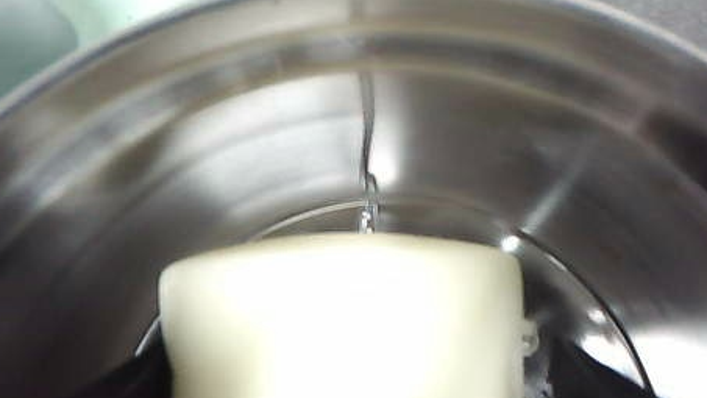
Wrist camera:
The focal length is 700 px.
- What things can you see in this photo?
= A shiny round metal container, a pale cream block-like object in front of it, some dark parts at the lower edge, and a bit of a pale green thing in the top left corner.
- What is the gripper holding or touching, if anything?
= Unclear; perhaps the pale cream object
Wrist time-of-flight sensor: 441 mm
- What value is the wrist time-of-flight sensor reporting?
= The wrist time-of-flight sensor reports 441 mm.
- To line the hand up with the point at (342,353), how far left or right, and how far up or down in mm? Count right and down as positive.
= [-4, -18]
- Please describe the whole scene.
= The camera looks into a shiny, round metal container with curved reflections on its walls. A pale, very brightly lit object with rounded corners fills the lower middle of the view, with dark parts on either side of it. A bit of something pale green shows in the top left corner, and a grey surface shows in the top right.
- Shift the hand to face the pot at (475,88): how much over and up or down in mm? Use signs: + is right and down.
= [16, -49]
